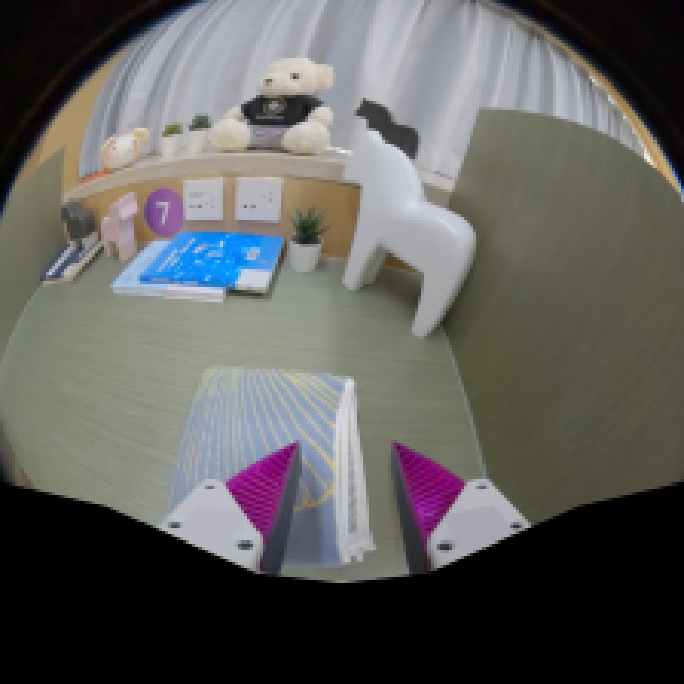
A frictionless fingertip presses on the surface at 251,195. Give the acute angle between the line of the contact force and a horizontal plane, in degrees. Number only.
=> 0
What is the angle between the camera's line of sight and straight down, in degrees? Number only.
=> 45
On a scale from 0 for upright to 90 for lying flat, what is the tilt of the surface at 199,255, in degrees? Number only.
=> 88
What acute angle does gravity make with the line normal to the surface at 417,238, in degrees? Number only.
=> 87
